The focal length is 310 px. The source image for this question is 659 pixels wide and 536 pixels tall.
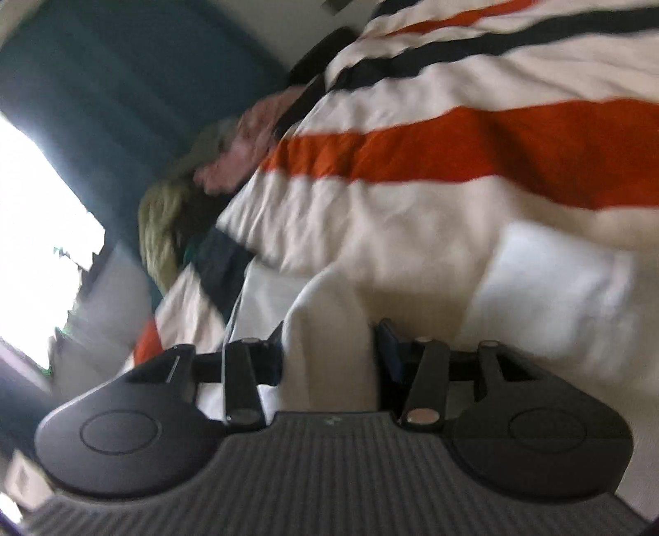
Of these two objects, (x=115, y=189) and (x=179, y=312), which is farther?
(x=115, y=189)

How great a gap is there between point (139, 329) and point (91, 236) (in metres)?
0.593

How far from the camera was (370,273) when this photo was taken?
0.215m

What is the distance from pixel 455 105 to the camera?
0.849 ft

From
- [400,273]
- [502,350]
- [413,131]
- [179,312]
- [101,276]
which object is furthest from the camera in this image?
[101,276]

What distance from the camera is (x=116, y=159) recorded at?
1189 mm

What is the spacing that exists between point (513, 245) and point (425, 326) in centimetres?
6.7

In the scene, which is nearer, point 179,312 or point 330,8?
point 179,312

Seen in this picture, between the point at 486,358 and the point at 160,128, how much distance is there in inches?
66.71

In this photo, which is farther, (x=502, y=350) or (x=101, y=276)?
(x=101, y=276)

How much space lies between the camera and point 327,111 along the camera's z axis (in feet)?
1.670

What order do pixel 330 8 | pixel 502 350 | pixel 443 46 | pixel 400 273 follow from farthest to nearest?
pixel 330 8 > pixel 443 46 > pixel 400 273 > pixel 502 350

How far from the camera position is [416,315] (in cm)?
16.4

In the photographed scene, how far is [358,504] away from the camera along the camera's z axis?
1.39 inches

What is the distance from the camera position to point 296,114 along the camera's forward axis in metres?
0.980

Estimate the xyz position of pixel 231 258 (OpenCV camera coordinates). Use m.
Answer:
(-0.149, 0.003, 0.421)

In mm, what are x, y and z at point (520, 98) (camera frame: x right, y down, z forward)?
(155, -132, 199)

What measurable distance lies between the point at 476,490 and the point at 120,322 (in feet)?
5.764

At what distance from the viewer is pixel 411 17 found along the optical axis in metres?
0.554

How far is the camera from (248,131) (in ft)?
3.891

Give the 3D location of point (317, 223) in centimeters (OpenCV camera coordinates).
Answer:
(-1.9, -3.5, 32.4)

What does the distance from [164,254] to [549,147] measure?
49.39 inches

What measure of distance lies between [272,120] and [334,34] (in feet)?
2.089
